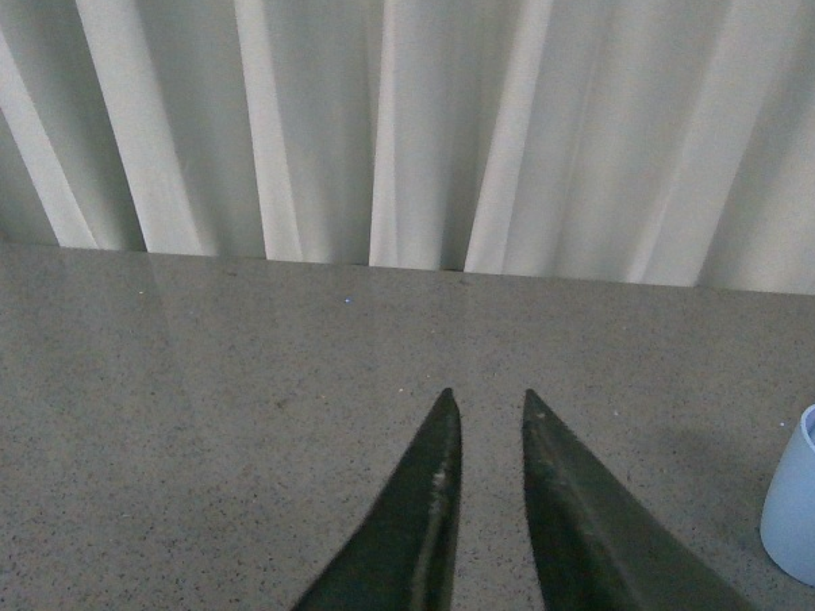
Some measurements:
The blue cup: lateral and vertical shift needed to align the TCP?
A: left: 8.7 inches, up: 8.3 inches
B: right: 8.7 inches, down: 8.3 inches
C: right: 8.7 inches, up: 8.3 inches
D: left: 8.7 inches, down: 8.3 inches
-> B
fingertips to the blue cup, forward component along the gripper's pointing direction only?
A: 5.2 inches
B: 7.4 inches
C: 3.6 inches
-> A
